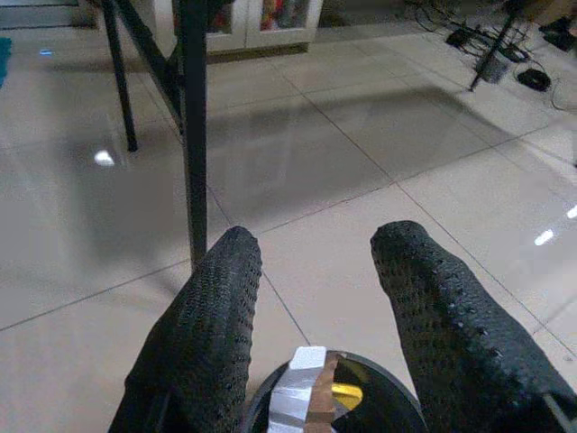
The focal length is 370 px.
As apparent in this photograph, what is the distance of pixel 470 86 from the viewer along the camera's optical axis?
1.645 m

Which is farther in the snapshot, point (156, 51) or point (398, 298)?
point (156, 51)

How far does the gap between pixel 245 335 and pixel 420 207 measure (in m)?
1.072

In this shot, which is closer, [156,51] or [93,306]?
[156,51]

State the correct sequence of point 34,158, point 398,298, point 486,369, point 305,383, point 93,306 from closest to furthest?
point 486,369, point 398,298, point 305,383, point 93,306, point 34,158

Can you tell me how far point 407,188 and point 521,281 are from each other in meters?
0.392

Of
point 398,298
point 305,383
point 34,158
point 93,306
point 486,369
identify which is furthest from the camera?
point 34,158

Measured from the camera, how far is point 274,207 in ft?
3.227

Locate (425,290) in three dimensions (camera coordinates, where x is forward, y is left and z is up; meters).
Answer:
(0.072, -0.027, -0.015)

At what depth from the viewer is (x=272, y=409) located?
19.39 inches

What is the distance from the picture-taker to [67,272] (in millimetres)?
765

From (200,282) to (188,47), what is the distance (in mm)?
348

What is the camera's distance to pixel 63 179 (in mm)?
916

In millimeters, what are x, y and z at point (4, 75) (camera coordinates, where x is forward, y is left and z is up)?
(1125, 890, 434)

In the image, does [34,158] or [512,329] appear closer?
[512,329]

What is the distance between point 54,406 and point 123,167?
0.584 meters

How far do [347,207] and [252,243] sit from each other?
0.950m

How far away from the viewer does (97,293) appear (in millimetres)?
748

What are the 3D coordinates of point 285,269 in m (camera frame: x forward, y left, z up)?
(0.869, 0.014, -0.128)

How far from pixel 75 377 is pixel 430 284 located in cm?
75.6

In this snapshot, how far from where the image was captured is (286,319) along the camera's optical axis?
2.586 feet

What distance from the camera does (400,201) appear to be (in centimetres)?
107.3

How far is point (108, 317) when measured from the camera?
72.0cm
